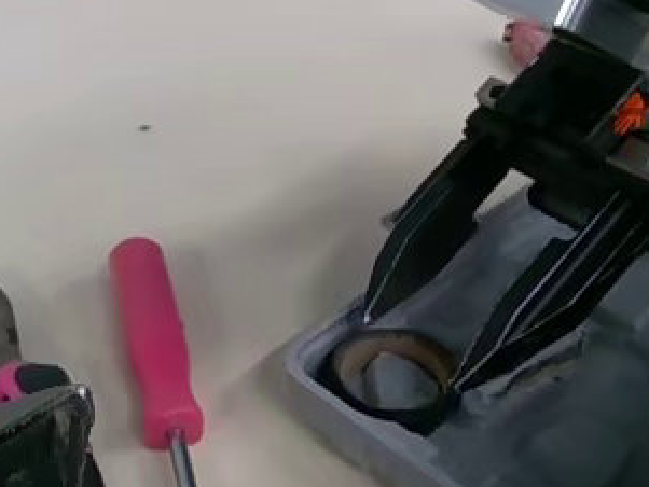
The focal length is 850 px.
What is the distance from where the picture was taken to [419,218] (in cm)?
28.1

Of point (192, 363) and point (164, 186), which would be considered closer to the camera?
point (192, 363)

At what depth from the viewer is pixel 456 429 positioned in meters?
0.253

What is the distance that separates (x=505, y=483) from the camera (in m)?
0.237

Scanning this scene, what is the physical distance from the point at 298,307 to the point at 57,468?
0.213 meters

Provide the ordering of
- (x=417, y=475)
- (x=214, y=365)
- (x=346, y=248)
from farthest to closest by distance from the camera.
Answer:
(x=346, y=248) → (x=214, y=365) → (x=417, y=475)

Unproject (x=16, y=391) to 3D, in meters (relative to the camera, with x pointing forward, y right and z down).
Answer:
(0.247, -0.090, 0.043)

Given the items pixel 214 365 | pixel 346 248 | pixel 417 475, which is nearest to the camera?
pixel 417 475

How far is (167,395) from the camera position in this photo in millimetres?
250

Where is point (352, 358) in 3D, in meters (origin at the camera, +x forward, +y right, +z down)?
(0.271, 0.010, 0.037)

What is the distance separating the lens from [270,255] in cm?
32.6

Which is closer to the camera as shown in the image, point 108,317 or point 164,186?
point 108,317

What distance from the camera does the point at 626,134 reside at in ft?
0.845

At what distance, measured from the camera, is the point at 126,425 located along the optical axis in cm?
25.1

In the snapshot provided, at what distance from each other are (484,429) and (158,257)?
126mm

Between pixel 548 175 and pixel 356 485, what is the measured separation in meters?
0.113

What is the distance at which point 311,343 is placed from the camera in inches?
10.72

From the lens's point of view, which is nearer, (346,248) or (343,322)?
(343,322)

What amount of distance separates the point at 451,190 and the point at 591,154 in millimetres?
48

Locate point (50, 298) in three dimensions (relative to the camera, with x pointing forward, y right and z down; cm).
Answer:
(29.5, -9.5, 1.9)

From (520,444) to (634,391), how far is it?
49 mm

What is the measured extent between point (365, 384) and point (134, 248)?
9.7 cm

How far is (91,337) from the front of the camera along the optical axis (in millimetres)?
280
